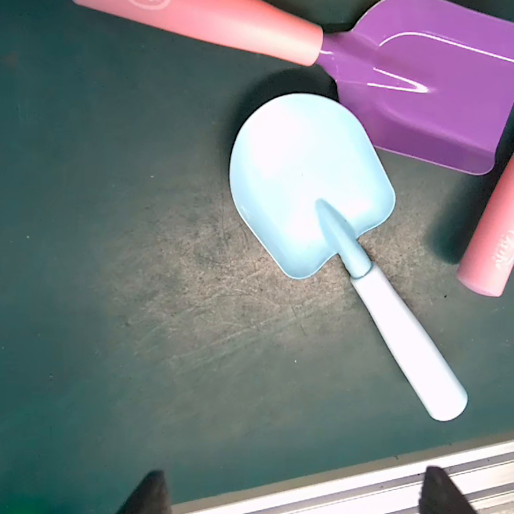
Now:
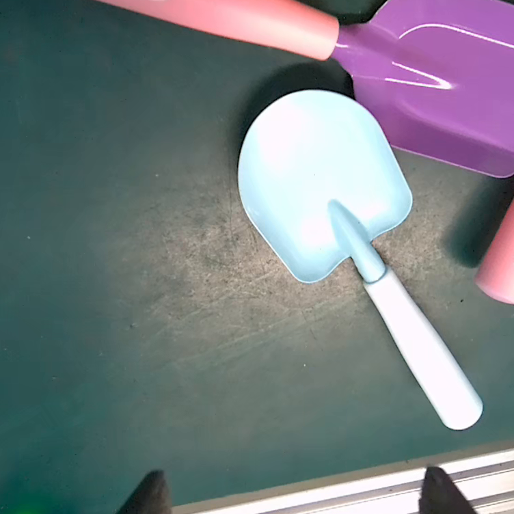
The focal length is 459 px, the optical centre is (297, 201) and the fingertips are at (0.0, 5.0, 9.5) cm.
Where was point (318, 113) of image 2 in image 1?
[305, 115]
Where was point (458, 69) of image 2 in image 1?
[435, 74]
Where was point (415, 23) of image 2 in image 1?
[394, 31]
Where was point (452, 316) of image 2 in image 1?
[436, 311]
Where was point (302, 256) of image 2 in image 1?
[291, 253]
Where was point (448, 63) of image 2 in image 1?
[426, 68]
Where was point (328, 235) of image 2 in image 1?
[316, 232]
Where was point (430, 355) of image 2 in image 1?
[416, 350]
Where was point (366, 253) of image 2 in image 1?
[353, 250]
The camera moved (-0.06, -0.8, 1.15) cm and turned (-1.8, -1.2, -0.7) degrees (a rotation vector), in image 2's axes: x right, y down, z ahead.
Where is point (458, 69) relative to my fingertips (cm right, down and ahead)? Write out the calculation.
Same point in image 1: (435, 74)
Lens distortion: small, but non-square pixels can throw off triangulation
Depth by eye ≈ 21.1 cm
Right of the camera ≈ 7.4 cm
Down from the camera ≈ -5.7 cm
From the fingertips = (right, down, depth) - fingertips = (7.4, -5.7, 21.1) - (0.0, 5.0, 9.5) = (7.4, -10.7, 11.6) cm
Between the fingers? no
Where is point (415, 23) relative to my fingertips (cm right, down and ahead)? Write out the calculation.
Same point in image 1: (394, 31)
Lens distortion: small
Without the rotation = (394, 31) rotated by (1.8, 1.2, 0.7) degrees = (408, 15)
Shift in y = 15 - 23 = -8 px, too small to triangulate
Depth by eye ≈ 20.4 cm
Right of the camera ≈ 5.2 cm
Down from the camera ≈ -7.4 cm
From the fingertips = (right, down, depth) - fingertips = (5.2, -7.4, 20.4) - (0.0, 5.0, 9.5) = (5.2, -12.4, 10.9) cm
Between the fingers? no
